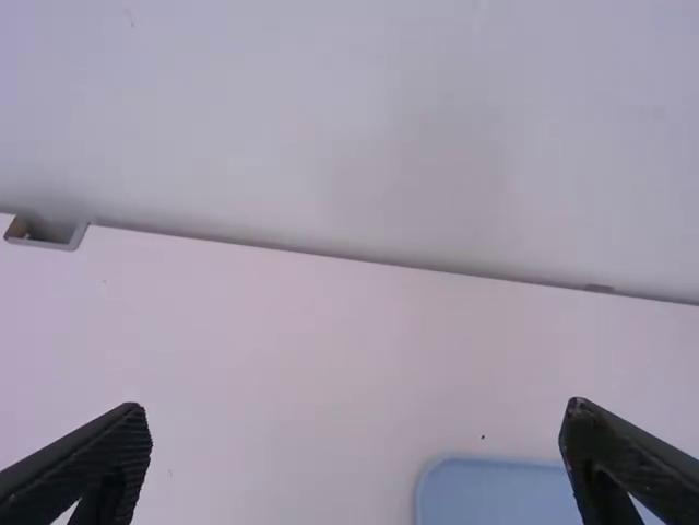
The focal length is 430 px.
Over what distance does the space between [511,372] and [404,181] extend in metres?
0.204

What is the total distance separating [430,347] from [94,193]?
348 millimetres

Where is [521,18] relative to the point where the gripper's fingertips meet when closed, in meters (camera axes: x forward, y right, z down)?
(0.153, 0.099, -0.181)

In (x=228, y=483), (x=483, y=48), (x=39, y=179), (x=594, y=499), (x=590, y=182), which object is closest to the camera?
(x=594, y=499)

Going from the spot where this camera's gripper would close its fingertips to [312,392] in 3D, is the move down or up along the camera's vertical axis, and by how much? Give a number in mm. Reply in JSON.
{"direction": "down", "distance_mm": 70}

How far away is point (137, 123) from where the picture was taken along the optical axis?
330 mm

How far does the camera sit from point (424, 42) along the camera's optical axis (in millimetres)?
264

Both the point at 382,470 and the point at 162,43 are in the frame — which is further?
the point at 382,470

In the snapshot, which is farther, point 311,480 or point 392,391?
point 392,391

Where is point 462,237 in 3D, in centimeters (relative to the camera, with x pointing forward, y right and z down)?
(42.7, 11.1, -3.0)

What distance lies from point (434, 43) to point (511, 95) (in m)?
0.069

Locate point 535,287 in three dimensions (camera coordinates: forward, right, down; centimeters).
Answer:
(45.9, 19.8, 2.1)

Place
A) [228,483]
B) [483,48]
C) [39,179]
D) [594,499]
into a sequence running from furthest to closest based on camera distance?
[39,179]
[228,483]
[483,48]
[594,499]

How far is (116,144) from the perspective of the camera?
350mm

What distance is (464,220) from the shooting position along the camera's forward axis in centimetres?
40.4

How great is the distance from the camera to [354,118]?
0.316 meters

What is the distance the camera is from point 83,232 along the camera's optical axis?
404mm

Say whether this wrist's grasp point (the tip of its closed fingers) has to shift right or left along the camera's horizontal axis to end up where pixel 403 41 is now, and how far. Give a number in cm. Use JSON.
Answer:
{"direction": "right", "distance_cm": 3.2}

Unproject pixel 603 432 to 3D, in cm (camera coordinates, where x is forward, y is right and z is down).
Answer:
(7.9, 4.7, 3.1)

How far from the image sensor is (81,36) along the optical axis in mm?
273

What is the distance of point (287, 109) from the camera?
0.313 meters

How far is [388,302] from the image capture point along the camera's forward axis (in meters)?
0.419

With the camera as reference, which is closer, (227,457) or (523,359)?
(227,457)

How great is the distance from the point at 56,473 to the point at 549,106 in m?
0.330

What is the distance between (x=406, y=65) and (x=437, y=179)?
10.9 cm

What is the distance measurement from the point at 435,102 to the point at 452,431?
0.264 metres

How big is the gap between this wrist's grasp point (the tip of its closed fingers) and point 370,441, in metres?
0.273
